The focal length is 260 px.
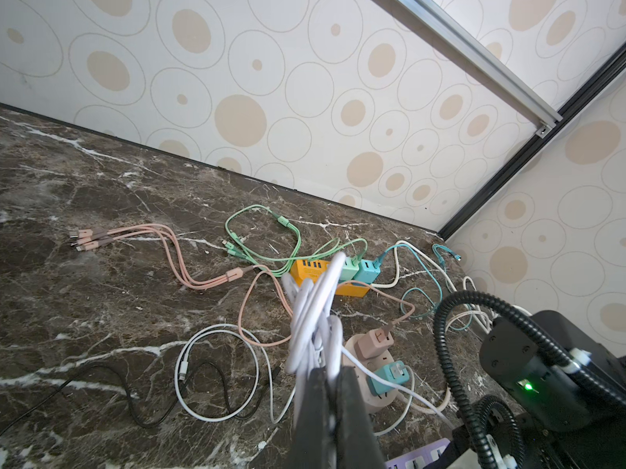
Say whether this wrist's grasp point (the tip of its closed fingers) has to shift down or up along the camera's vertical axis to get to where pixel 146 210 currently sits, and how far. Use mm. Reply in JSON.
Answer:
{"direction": "up", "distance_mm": 87}

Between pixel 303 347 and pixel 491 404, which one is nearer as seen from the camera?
pixel 303 347

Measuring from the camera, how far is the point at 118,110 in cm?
51.7

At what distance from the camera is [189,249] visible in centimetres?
42.6

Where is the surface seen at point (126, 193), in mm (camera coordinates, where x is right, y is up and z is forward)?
(-298, 62, 444)

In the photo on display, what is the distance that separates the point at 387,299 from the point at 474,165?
512 millimetres

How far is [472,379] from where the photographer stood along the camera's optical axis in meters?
0.510

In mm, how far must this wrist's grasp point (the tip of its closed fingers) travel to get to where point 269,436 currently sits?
278

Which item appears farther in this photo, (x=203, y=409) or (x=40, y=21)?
(x=40, y=21)

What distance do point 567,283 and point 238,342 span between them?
2.599 ft

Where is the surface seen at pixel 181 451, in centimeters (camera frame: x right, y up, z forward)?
(-13.0, -20.3, 27.0)

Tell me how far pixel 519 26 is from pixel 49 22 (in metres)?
0.840

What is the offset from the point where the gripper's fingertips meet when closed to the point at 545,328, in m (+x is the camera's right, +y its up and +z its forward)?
(0.169, -0.015, 0.091)

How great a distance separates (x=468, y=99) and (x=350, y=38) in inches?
13.14

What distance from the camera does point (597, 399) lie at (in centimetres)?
17.1

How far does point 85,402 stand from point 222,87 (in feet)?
1.618

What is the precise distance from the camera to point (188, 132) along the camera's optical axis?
0.567 m

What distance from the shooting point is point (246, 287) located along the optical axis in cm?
42.5

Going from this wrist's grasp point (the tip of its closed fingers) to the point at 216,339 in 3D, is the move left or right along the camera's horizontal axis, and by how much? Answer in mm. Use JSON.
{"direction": "left", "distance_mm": 132}

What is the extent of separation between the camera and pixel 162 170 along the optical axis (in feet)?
1.683

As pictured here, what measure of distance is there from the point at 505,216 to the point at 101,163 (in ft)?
3.302

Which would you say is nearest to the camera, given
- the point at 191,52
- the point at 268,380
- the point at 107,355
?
the point at 107,355

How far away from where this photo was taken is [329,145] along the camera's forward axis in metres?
0.647

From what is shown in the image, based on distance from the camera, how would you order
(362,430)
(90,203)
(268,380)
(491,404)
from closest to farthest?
(362,430) → (491,404) → (268,380) → (90,203)

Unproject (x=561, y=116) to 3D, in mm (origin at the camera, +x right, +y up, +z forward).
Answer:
(663, 294, 654)

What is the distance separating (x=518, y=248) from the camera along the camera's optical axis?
0.733 meters

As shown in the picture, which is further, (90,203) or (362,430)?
(90,203)
